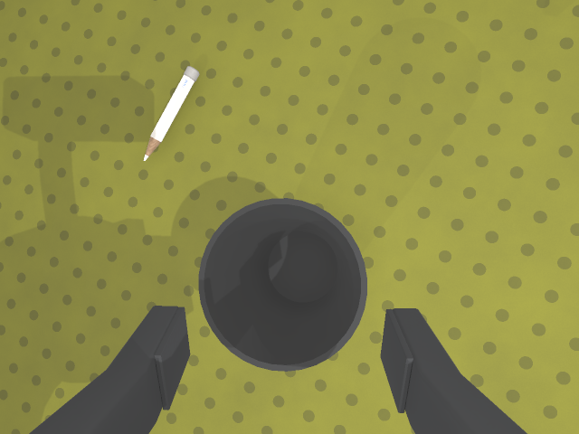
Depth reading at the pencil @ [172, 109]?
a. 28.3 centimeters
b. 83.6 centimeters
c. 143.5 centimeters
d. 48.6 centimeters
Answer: a.
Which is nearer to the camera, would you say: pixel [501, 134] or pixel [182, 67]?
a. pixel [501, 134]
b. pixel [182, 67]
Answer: a.
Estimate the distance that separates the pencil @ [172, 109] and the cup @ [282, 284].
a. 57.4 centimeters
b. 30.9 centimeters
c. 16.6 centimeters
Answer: c.
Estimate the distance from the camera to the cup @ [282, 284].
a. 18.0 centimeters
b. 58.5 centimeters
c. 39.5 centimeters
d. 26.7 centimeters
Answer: d.
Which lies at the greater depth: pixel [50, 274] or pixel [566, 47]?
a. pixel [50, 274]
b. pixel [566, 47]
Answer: a.
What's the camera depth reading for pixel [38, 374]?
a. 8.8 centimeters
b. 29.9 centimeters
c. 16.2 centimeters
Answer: b.
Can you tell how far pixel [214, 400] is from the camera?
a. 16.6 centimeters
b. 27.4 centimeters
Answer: b.
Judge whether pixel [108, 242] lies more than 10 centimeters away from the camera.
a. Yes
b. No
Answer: a.
